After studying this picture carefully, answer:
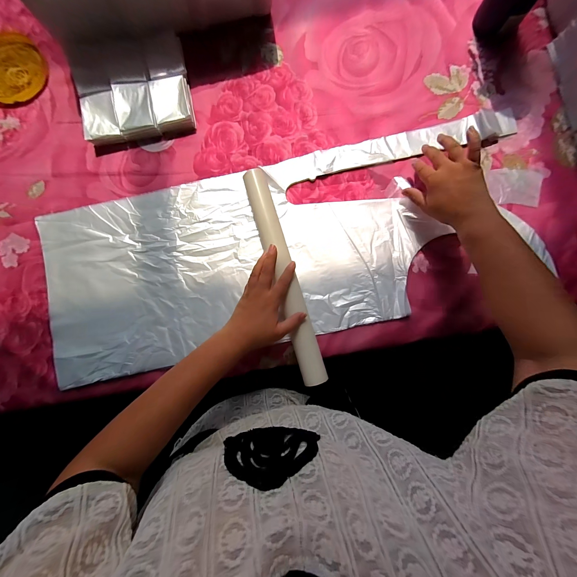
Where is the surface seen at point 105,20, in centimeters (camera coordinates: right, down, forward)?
(-28.9, -42.4, 38.3)

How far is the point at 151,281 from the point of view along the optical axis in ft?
1.39

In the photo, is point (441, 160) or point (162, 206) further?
point (162, 206)

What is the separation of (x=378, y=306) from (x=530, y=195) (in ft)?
1.05

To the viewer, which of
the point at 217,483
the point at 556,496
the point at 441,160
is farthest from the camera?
the point at 441,160

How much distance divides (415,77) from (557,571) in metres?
0.63

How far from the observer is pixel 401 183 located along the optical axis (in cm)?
41.2

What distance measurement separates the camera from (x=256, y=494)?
0.22 meters

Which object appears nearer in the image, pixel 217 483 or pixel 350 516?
pixel 350 516

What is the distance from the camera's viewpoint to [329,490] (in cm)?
21.3

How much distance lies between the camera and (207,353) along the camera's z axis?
1.041 ft

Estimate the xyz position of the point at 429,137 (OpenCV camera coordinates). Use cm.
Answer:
(24.7, -26.5, 42.5)

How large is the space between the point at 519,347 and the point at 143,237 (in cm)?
56.3

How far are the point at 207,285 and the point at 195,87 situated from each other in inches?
14.52

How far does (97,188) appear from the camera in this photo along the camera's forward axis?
17.44 inches

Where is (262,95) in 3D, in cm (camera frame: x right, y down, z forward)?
(-4.7, -35.6, 44.6)

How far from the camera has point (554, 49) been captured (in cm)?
41.7

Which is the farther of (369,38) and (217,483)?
(369,38)

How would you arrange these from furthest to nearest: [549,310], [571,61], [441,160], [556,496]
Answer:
[571,61], [441,160], [549,310], [556,496]

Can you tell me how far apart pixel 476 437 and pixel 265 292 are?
0.28m

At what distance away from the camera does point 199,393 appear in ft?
1.01

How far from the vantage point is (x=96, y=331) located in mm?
414

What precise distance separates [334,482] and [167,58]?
2.222 ft
